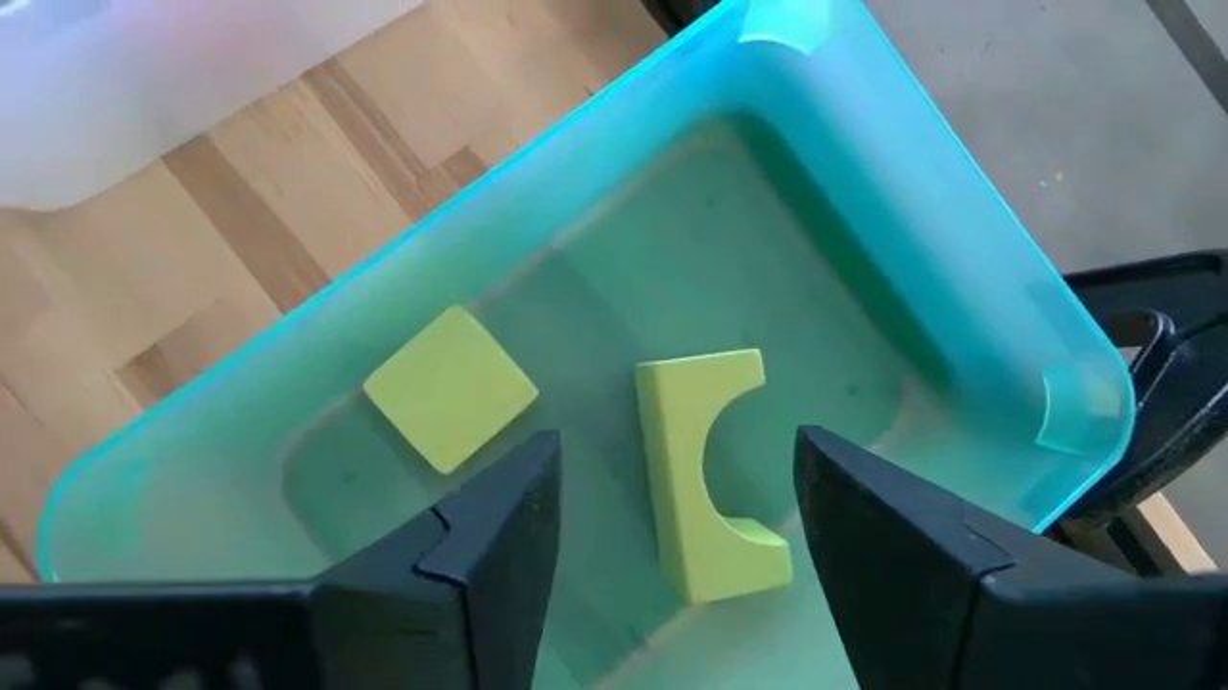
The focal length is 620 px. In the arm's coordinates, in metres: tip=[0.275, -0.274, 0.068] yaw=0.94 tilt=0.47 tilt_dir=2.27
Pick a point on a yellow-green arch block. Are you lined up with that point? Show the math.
Yellow-green arch block: pixel (726, 562)
Going straight down, the gripper lands at: (634, 435)
Offset right in the image ≈ 0.021 m
Offset up in the image ≈ -0.032 m
Image right, in the arm's axes = (cos(yaw), sin(yaw)) = (cos(0.94), sin(0.94)) = (0.590, 0.808)
Image up, in the arm's axes = (-sin(yaw), cos(yaw)) = (-0.808, 0.590)
Move = offset right × image right + offset up × image up = 0.021 × (0.590, 0.808) + (-0.032) × (-0.808, 0.590) = (0.038, -0.002) m
Goal = tip + move = (0.275, -0.274) + (0.038, -0.002) = (0.313, -0.276) m
Length of the move = √(0.038² + (-0.002)²) = 0.038 m
Lined up (within 0.02 m)? 0.038 ≥ 0.02, so no
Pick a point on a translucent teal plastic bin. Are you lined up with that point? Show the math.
Translucent teal plastic bin: pixel (756, 207)
Going straight down, the gripper lands at: (634, 435)
Offset right in the image ≈ 0.039 m
Offset up in the image ≈ 0.069 m
Image right, in the arm's axes = (cos(yaw), sin(yaw)) = (cos(0.94), sin(0.94)) = (0.590, 0.808)
Image up, in the arm's axes = (-sin(yaw), cos(yaw)) = (-0.808, 0.590)
Move = offset right × image right + offset up × image up = 0.039 × (0.590, 0.808) + 0.069 × (-0.808, 0.590) = (-0.033, 0.072) m
Goal = tip + move = (0.275, -0.274) + (-0.033, 0.072) = (0.242, -0.202) m
Length of the move = √((-0.033)² + 0.072²) = 0.079 m
Lined up (within 0.02 m)? 0.079 ≥ 0.02, so no
